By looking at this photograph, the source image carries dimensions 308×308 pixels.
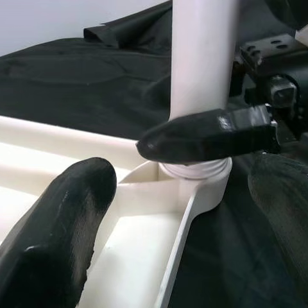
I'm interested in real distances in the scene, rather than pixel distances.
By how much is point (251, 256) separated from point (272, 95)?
109 mm

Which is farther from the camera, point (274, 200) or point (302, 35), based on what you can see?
point (302, 35)

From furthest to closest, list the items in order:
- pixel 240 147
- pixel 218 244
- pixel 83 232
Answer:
pixel 218 244 > pixel 240 147 > pixel 83 232

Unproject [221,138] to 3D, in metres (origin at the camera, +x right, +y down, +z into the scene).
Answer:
(0.033, -0.008, 0.128)

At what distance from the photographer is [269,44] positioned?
148 mm

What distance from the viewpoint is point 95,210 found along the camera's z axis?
0.269 ft

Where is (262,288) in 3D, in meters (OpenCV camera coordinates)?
(0.067, 0.083, 0.158)

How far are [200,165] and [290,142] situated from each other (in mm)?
56

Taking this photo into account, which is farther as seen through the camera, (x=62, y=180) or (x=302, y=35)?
(x=302, y=35)

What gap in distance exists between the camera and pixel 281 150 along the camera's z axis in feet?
0.461

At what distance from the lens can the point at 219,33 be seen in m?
0.135

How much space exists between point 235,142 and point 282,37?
75 millimetres

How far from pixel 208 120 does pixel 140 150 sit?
0.149ft

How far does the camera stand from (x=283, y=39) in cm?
14.6

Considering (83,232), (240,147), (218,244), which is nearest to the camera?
(83,232)

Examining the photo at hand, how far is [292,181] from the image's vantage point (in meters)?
0.072

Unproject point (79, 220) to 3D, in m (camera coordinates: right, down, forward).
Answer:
(-0.019, 0.017, 0.068)

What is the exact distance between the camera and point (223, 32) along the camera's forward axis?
0.135 meters

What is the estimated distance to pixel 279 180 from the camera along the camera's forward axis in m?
0.077

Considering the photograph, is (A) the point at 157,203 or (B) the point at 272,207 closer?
(B) the point at 272,207

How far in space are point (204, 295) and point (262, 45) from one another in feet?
0.502

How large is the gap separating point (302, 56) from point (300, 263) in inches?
4.25

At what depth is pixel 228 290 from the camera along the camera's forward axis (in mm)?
158
